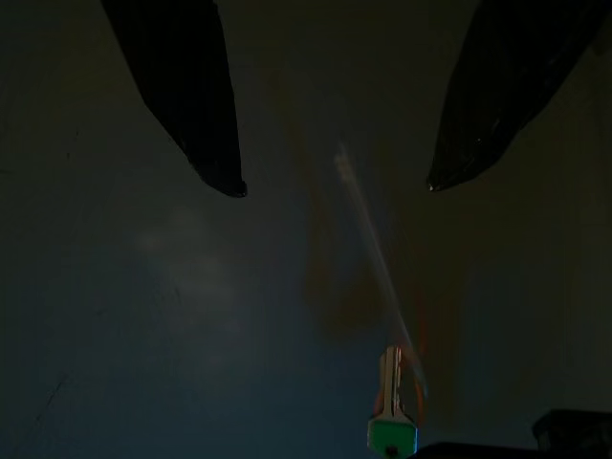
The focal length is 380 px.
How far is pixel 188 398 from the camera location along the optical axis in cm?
22.5

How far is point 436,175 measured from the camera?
0.111 meters

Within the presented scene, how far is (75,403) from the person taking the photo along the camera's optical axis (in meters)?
0.200

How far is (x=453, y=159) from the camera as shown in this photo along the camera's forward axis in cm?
9.9

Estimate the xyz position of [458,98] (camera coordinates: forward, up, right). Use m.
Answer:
(0.093, 0.033, 0.038)

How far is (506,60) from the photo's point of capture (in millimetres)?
76

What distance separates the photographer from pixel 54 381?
0.198m

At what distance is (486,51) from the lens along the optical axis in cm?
8.1

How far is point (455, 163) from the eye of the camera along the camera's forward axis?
98 millimetres

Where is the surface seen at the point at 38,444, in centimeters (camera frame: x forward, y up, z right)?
(19.0, -10.7, -13.3)

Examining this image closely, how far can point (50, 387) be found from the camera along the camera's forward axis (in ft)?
0.644
